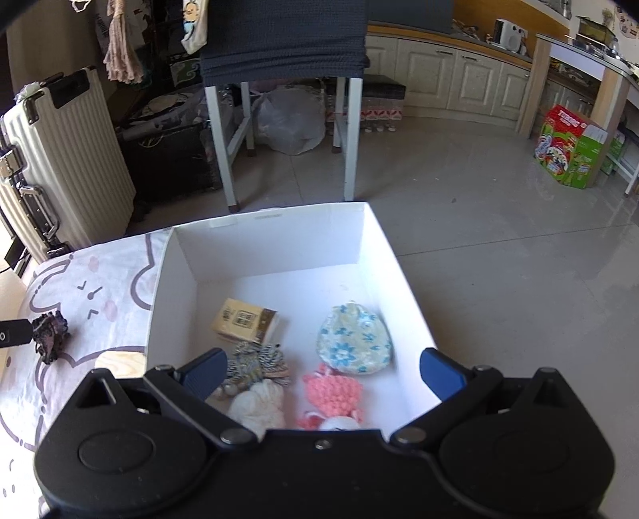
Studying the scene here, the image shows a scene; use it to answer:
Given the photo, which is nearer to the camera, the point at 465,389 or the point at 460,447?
the point at 460,447

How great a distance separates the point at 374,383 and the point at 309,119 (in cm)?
95.9

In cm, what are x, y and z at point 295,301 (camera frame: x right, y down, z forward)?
(-4.3, 3.4, 41.6)

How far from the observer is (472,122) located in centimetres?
143.3

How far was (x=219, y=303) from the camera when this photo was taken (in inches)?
16.10

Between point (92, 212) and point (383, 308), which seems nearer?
point (383, 308)

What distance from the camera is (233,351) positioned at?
1.180ft

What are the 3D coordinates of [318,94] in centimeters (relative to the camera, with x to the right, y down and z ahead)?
(-3.0, -71.2, 100.0)

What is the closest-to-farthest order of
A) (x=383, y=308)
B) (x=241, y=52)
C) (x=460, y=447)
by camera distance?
(x=460, y=447) → (x=383, y=308) → (x=241, y=52)

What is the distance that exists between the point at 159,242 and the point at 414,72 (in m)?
1.42

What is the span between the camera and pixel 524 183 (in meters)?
1.01

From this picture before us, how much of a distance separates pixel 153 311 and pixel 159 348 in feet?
0.12

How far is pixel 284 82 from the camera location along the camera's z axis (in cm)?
99.5

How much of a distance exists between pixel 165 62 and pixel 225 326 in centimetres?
122.7

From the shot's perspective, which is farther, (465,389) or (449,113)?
(449,113)

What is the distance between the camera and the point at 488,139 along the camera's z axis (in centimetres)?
128.8

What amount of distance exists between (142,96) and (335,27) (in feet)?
3.02

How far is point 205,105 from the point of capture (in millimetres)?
802

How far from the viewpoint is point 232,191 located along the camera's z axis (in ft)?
2.52

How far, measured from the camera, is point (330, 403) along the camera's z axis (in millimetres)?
287

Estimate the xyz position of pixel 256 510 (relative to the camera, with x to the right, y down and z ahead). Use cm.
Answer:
(-1.1, 3.8, 3.6)

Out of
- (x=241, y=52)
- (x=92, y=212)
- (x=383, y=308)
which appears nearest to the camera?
(x=383, y=308)

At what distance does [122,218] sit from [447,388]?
2.843 feet
